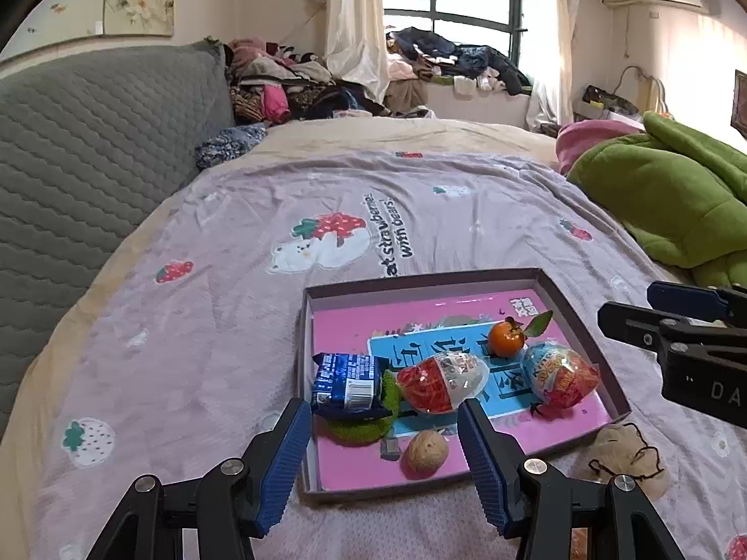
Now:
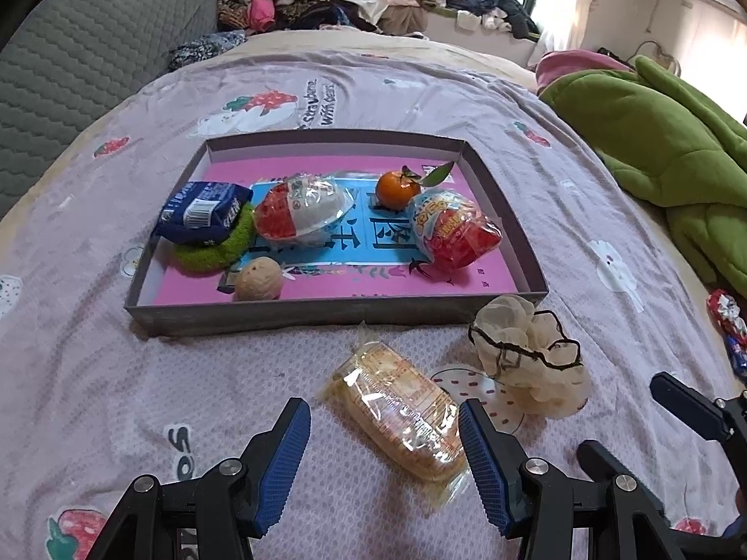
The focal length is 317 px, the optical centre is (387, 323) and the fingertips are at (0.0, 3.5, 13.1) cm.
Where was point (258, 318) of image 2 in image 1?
[437, 483]
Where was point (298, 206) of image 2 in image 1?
[454, 386]
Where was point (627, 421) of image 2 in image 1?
[687, 484]
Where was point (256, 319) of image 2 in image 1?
[435, 485]
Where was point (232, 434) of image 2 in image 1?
out of view
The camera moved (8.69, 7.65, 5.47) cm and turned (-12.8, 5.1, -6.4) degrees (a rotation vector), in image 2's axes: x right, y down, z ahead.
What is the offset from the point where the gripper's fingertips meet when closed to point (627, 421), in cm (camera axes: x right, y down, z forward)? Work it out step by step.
Same point in image 1: (687, 484)
Lens distortion: too large to triangulate
Depth: about 18.7 cm
Right of the camera: about 18.9 cm
Down from the camera: about 7.7 cm
Offset = (right, down, depth) - fingertips = (18.9, 7.7, 18.7) - (0.0, 3.5, 13.1) = (18.9, 4.2, 5.6) cm
If I closed now, would that point be between the fingertips? no
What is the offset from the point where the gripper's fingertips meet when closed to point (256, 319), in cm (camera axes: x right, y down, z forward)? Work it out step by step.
Same point in image 1: (435, 485)
Lens distortion: too large to triangulate
Depth: about 18.4 cm
Right of the camera: about -8.1 cm
Down from the camera: about -0.2 cm
Offset = (right, down, depth) - fingertips = (-8.1, -0.2, 18.4) - (0.0, 3.5, 13.1) = (-8.1, -3.7, 5.3) cm
If I closed now, would that point be between the fingertips? no
